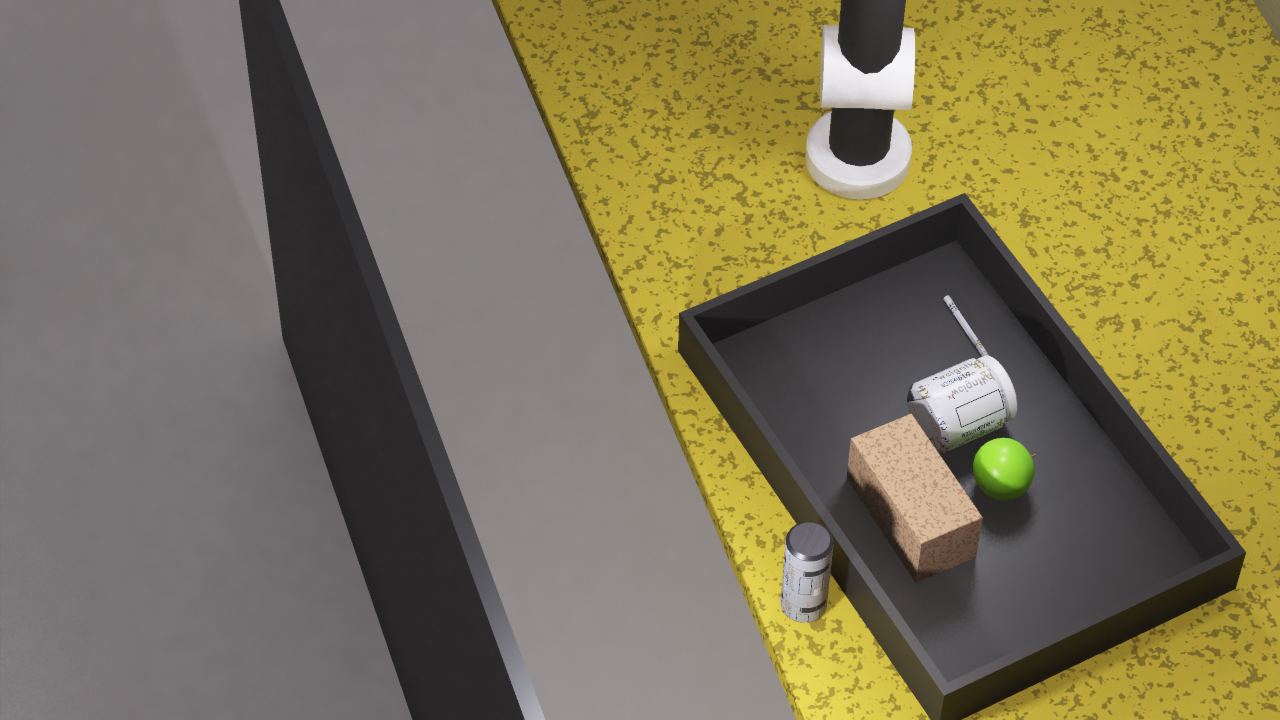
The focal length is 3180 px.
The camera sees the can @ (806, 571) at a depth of three hundred fifty-two centimetres.
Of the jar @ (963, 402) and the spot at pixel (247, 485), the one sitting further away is the spot at pixel (247, 485).
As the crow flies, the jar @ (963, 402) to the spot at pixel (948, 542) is eighteen centimetres.
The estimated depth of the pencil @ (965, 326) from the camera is three hundred eighty-six centimetres.
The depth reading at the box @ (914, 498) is three hundred sixty-one centimetres.
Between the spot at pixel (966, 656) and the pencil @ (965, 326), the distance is forty-seven centimetres.
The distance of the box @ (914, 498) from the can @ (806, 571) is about seventeen centimetres.
